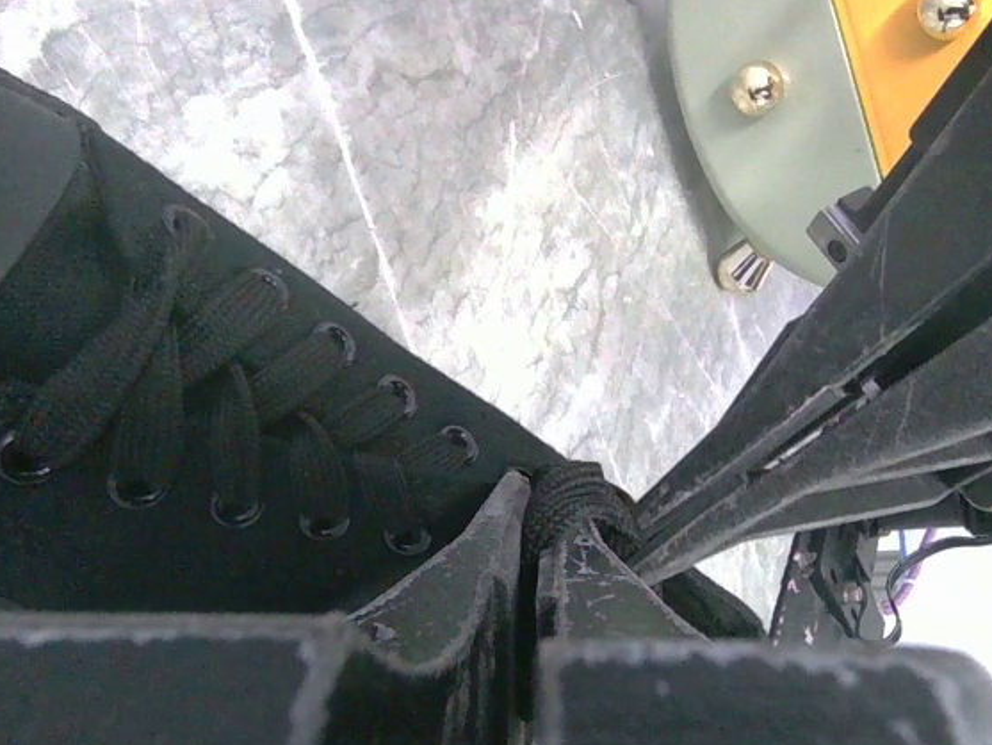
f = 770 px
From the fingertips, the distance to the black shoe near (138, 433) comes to 71 millimeters.
